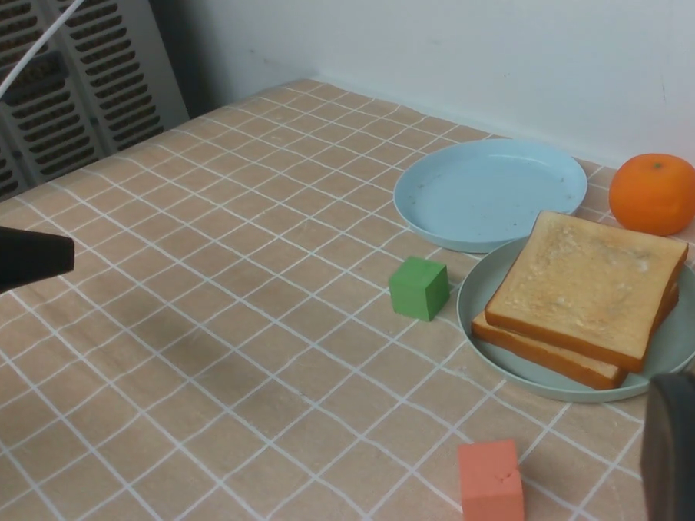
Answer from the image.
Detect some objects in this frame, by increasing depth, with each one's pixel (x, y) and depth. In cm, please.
1. red block: [491, 488]; 38.7 cm
2. toast slice: [596, 374]; 46.8 cm
3. toast slice: [591, 290]; 49.9 cm
4. green block: [419, 288]; 53.4 cm
5. light blue plate: [481, 197]; 68.7 cm

